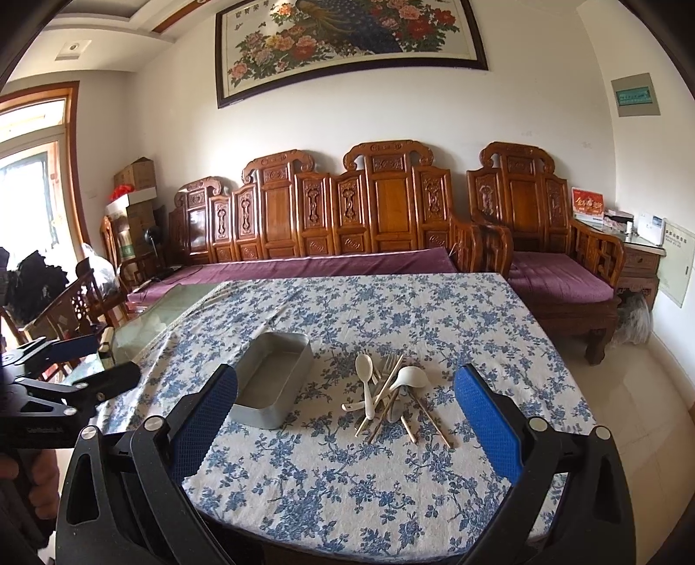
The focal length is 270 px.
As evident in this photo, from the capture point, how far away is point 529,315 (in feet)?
1.887

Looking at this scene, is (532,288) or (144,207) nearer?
(532,288)

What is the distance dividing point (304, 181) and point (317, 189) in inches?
4.01

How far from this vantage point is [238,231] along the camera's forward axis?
1.697 metres

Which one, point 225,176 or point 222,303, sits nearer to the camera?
point 222,303

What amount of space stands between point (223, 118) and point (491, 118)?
70.23 inches

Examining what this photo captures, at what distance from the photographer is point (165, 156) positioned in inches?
65.23

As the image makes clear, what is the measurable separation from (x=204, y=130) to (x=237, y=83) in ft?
1.441

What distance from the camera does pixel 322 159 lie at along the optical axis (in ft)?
4.931

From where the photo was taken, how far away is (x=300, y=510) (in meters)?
0.255

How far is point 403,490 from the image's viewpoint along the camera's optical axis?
0.271 m

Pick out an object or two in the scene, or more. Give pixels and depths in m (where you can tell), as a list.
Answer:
- framed flower painting (347, 39)
- metal fork (388, 363): 0.501 m
- carved wooden bench (347, 208): 1.509 m

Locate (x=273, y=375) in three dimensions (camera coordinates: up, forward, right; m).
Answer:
(-0.164, 0.508, -0.145)

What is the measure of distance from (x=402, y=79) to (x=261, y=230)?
131.9cm

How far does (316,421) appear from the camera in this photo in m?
0.398

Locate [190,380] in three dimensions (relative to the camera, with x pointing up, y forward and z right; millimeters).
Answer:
(-194, 501, -344)

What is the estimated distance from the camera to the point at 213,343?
634 millimetres

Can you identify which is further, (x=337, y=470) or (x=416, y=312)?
(x=416, y=312)
